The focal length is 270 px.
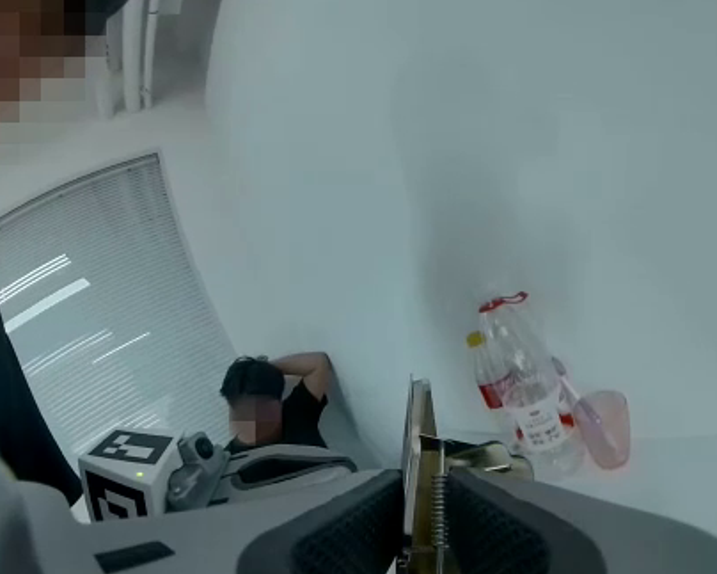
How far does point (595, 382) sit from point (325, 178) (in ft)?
2.263

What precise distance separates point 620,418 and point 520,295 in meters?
0.237

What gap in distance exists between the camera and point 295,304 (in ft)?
2.950

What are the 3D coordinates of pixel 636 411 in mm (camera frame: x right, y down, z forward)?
(397, 168, 227)

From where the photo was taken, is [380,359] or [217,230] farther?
[217,230]

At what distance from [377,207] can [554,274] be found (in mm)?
365

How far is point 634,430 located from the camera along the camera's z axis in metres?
0.229

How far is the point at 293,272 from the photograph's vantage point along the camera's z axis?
85.8cm

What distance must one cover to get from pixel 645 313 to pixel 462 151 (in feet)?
1.154

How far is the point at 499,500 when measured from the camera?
5.6cm

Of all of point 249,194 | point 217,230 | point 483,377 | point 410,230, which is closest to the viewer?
point 483,377

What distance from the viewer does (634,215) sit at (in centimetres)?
21.3

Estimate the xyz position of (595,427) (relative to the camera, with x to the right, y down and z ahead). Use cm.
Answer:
(34.0, 19.7, 25.6)

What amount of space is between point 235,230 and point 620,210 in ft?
3.872

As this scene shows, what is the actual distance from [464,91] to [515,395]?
47.8 centimetres

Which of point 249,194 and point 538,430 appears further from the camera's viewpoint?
point 249,194

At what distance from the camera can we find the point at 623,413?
0.228 metres

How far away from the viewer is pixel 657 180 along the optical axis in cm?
18.3

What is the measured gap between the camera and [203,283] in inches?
50.07

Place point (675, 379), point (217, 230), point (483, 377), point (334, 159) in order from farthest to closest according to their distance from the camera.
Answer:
point (217, 230), point (334, 159), point (483, 377), point (675, 379)

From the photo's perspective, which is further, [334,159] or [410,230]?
[334,159]

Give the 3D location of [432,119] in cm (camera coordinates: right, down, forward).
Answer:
(10.8, -28.2, 41.4)

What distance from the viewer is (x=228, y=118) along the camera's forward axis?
0.998 m
